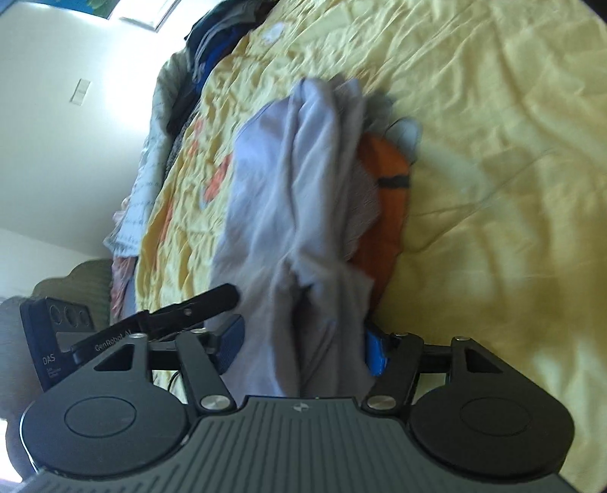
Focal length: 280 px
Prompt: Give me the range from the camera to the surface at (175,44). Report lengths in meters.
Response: 1.37 m

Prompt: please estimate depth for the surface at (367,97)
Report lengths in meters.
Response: 0.18 m

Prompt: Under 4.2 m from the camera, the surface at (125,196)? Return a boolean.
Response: true

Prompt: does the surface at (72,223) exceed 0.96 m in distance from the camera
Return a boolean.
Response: true

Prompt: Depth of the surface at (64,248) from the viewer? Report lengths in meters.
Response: 1.69 m

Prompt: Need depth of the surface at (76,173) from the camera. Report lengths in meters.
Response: 1.48 m

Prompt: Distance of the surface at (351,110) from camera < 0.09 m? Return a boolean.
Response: false

